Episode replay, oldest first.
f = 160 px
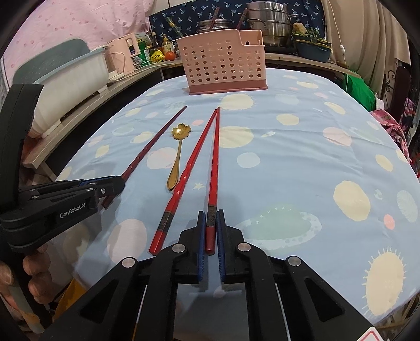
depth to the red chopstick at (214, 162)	170 mm
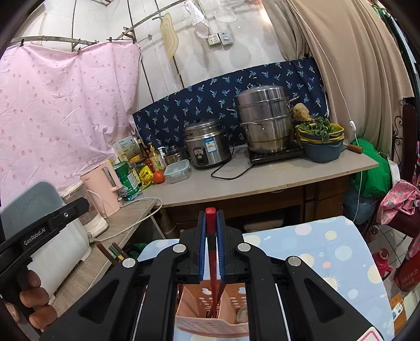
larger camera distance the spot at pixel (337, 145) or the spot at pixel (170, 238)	the spot at pixel (170, 238)
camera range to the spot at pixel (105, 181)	657 mm
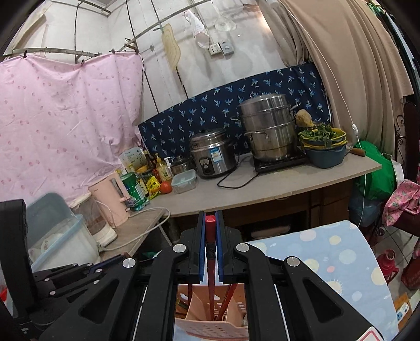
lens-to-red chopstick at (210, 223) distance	107 mm
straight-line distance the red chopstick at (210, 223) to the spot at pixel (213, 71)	1239 mm
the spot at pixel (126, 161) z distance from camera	1064 mm
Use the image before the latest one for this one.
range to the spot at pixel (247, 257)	67 mm
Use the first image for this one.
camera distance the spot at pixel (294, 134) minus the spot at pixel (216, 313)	108 mm
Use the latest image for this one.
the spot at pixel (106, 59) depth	773 mm
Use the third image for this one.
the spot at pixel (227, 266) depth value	68 mm
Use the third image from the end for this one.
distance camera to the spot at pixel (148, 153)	210 mm
